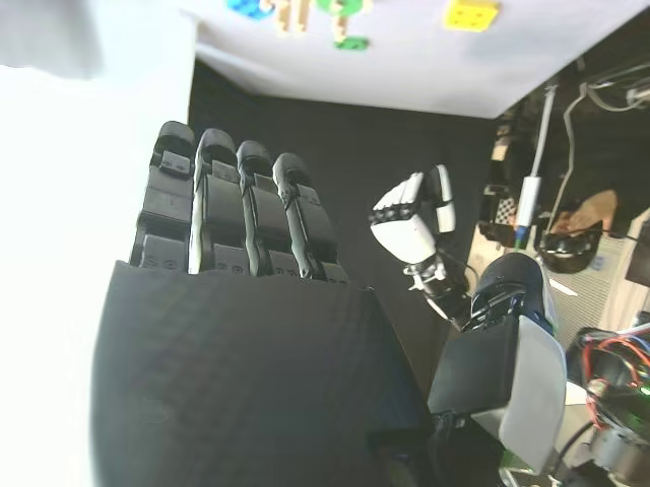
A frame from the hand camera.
depth of the spot at (x=363, y=139)
A. 36 inches B. 70 inches C. 19 inches
A. 36 inches
Given 7.2 inches, is the spot at (x=512, y=45) nearer the camera than that?
A. Yes B. No
B. No
Can you estimate how far the spot at (x=363, y=139) is from the spot at (x=353, y=121)?
A. 2 inches B. 1 inch
A. 2 inches
